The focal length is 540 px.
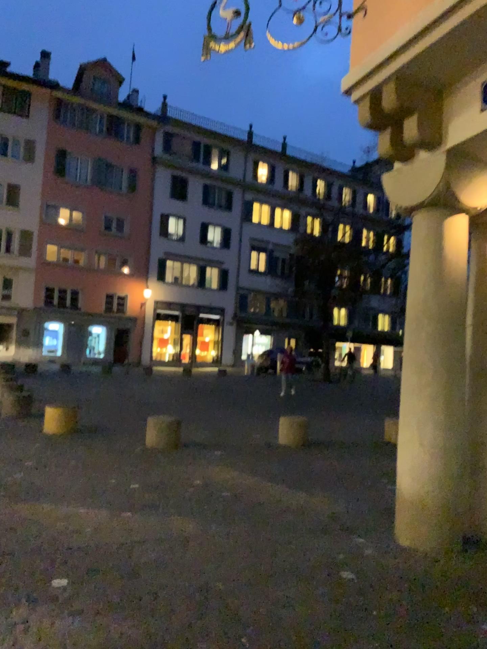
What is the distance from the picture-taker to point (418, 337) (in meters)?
4.32

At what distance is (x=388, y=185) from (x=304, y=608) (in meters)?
3.26

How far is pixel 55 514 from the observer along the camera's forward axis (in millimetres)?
4332

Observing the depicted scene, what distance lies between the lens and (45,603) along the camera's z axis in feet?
9.34

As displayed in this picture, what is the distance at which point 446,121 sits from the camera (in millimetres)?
3963

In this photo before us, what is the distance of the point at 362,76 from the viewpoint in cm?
420

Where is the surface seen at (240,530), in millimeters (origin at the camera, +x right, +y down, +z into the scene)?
(-12, 1655, 4199)

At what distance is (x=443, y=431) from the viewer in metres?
4.23

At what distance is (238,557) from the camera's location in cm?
361

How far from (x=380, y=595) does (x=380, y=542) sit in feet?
3.48

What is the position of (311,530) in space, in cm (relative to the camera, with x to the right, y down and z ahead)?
(56, 172, 437)

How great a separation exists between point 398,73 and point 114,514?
13.2 feet

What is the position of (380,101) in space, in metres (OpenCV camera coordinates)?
(1.08, -1.69, 4.23)

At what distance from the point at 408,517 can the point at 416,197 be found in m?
2.51

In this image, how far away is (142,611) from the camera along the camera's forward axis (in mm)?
2807

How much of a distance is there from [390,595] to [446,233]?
2.71 m

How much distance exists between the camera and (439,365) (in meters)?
4.29
